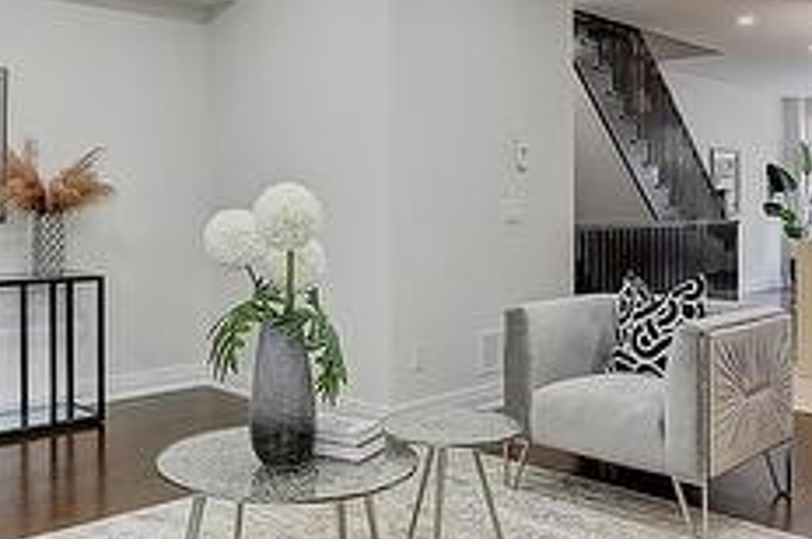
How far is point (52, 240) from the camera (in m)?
5.023
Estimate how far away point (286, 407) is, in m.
2.479
